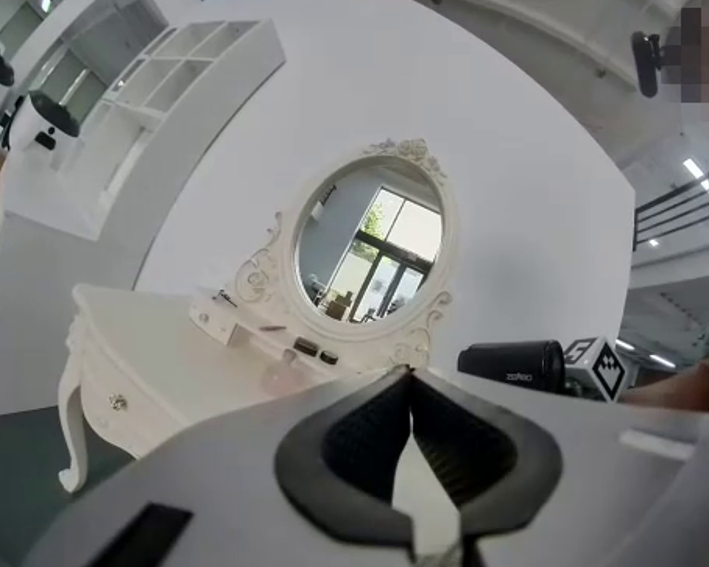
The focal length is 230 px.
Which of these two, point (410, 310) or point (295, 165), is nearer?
point (410, 310)

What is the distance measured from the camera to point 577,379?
0.610 ft

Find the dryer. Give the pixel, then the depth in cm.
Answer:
(510, 365), 19.7 cm

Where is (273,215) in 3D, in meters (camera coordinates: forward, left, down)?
(0.793, 0.286, -0.228)

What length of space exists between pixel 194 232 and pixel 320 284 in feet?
1.861

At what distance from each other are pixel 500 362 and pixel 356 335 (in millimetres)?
519

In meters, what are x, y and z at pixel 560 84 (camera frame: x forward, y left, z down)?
(2.325, -3.627, -3.618)

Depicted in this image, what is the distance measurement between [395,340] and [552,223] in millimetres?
703

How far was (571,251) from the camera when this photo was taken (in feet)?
2.051

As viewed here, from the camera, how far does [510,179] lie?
2.236 ft

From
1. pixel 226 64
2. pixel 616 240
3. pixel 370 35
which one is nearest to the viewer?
pixel 616 240

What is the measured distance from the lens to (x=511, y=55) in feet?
8.041

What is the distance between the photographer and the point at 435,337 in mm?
678

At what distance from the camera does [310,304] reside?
74.5 cm

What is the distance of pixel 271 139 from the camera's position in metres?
0.842

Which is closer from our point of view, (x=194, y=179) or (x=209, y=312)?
(x=209, y=312)

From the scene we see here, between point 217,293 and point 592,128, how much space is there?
6.108 meters

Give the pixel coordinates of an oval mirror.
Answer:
[366, 239]

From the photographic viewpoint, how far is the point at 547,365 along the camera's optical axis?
0.553 feet
